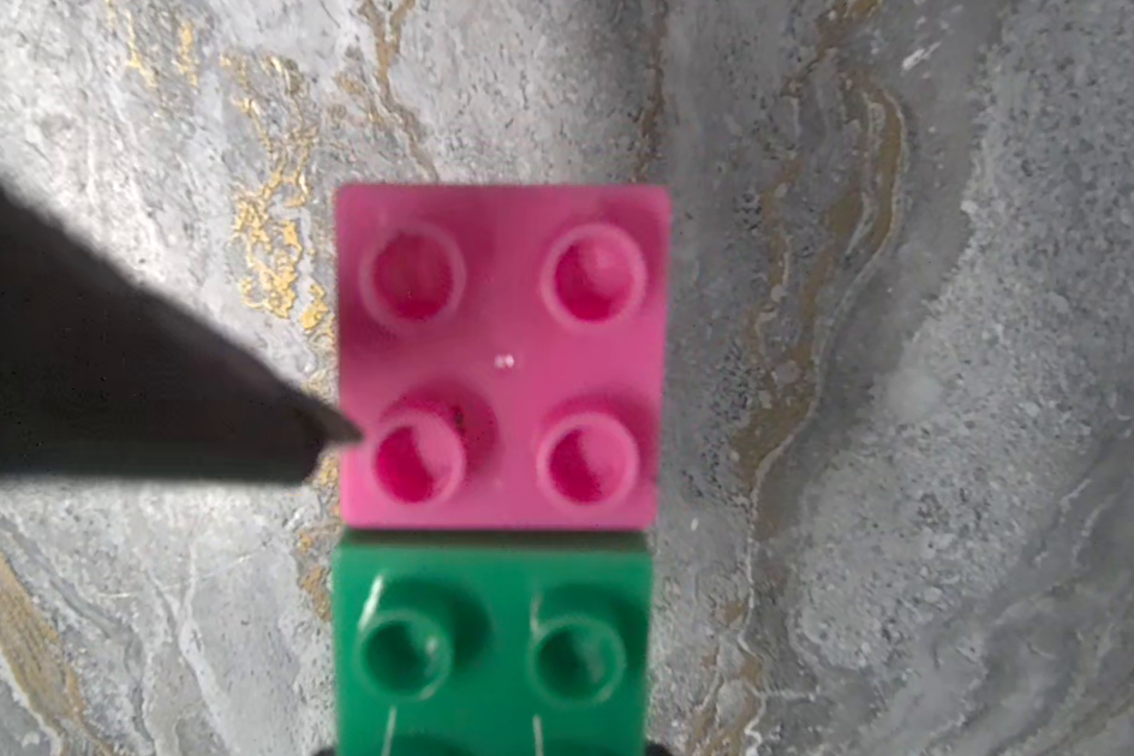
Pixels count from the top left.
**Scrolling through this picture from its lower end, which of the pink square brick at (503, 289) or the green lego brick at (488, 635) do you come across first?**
The green lego brick.

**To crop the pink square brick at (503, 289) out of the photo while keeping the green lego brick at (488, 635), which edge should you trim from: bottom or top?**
Top.

